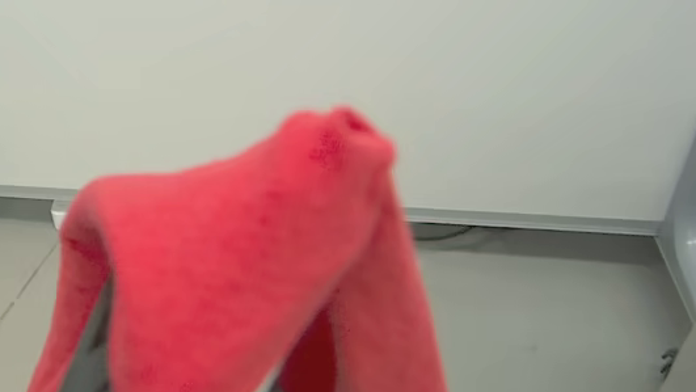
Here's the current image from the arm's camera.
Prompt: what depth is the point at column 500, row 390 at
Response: It's about 0.689 meters away.

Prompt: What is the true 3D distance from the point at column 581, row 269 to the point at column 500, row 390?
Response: roughly 0.210 meters

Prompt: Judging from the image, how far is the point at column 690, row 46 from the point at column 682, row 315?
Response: That's roughly 0.292 meters.

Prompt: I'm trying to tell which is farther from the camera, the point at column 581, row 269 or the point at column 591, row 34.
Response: My answer is the point at column 581, row 269.

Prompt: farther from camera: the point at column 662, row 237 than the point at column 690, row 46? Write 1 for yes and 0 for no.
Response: 1

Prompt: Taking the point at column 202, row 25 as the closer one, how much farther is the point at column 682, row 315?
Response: Looks like 0.120 meters.

